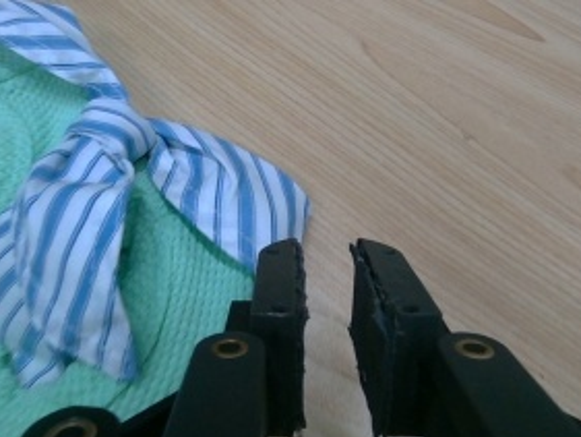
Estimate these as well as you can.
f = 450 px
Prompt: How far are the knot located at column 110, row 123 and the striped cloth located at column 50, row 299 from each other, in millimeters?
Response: 49

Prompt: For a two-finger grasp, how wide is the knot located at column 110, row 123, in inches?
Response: 0.8

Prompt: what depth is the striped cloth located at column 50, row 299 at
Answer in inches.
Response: 4.3

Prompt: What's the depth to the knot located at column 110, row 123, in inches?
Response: 4.8

